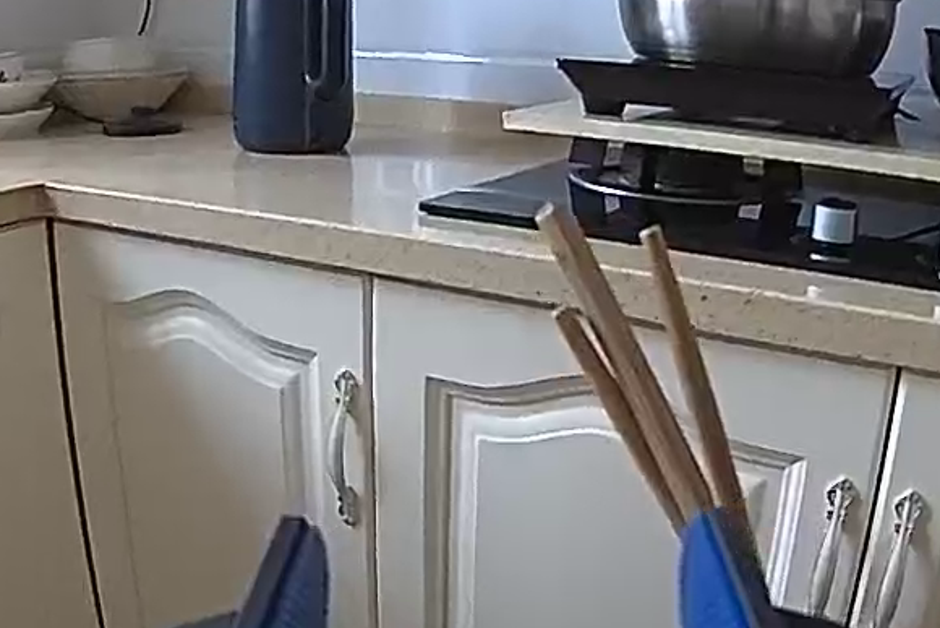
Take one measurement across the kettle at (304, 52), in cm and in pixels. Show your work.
Physical size: about 13.4 cm
Edge pixels: (235, 52), (350, 52)
Size in pixels = 350 - 235 = 115 px
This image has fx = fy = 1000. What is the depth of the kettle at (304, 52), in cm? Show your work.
Distance from the camera = focal length * physical size / size in pixels = 1000 * 13.4 / 115 = 116.5 cm
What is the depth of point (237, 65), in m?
1.120
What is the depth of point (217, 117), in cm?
150.2
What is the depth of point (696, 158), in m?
0.863
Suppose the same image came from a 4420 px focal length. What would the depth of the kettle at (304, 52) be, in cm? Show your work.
Distance from the camera = focal length * physical size / size in pixels = 4420 * 13.4 / 115 = 515.0 cm
